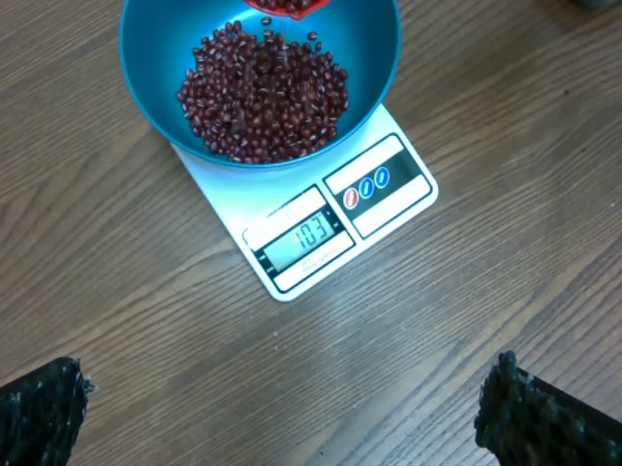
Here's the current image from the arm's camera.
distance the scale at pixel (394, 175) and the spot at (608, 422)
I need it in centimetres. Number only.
26.5

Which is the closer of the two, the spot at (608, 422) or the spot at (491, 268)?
spot at (608, 422)

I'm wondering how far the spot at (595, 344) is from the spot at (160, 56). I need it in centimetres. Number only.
38.5

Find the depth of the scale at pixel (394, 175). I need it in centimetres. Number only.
32.3

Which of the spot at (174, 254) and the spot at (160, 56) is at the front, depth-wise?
spot at (160, 56)

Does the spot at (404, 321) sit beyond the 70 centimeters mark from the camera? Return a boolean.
false

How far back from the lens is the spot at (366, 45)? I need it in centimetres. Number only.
29.0

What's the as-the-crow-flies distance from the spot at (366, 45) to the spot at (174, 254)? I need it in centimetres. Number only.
20.9

